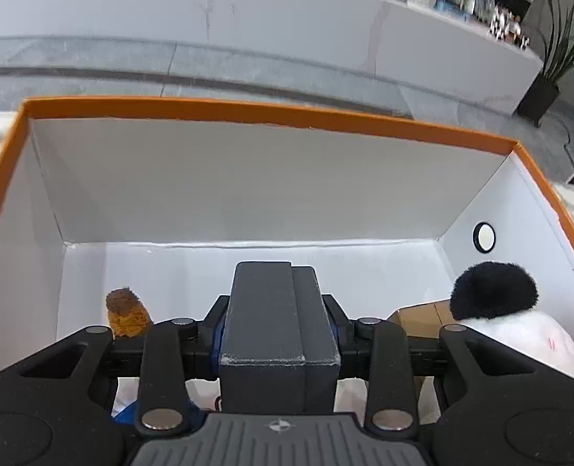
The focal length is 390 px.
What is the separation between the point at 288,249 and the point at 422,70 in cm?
127.4

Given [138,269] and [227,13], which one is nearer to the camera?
[138,269]

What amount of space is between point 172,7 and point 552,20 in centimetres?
151.2

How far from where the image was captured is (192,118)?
0.17 meters

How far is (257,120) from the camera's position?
0.17 m

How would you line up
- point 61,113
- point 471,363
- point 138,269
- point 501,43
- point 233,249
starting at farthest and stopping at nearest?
point 501,43 > point 233,249 > point 138,269 > point 61,113 > point 471,363

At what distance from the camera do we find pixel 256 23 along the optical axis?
109.9 cm

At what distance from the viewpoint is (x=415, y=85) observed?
4.363 ft

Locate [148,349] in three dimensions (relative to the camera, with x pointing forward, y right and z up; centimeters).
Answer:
(8.6, -3.2, -2.8)

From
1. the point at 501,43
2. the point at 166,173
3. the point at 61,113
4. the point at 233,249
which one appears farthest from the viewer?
the point at 501,43

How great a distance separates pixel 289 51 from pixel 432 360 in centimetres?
126.7

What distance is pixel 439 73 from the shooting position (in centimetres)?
129.0

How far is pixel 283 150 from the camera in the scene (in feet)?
0.63

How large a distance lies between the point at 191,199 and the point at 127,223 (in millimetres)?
43

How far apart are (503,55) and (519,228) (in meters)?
1.37

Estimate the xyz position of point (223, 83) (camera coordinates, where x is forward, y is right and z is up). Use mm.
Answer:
(1049, -181, 424)

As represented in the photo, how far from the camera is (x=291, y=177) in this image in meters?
0.21

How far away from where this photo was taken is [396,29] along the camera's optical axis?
3.752 ft

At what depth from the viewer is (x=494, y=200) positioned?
0.25 m

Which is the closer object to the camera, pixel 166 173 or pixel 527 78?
pixel 166 173

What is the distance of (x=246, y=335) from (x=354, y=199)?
0.505 ft

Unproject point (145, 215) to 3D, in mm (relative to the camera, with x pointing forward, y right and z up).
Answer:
(212, -80, 9)

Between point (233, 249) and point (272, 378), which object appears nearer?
point (272, 378)
